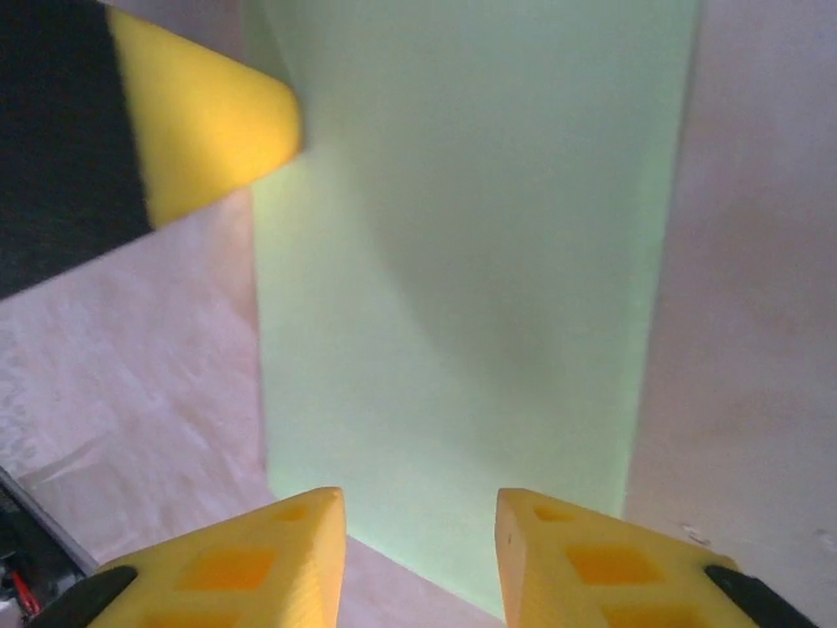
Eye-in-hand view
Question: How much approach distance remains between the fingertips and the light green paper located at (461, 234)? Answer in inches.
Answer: 1.0 in.

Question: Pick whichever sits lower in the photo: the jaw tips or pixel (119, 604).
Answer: Pixel (119, 604).

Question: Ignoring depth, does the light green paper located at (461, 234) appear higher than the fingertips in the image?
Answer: Yes.

